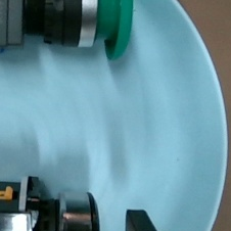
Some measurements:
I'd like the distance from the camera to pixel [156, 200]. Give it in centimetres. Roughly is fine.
19 cm

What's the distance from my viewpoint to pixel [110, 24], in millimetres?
144 mm

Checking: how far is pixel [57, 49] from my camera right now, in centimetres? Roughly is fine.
17 cm

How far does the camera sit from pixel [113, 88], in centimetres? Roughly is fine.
17 cm

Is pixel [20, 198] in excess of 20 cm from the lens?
no

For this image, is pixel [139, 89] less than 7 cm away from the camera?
no

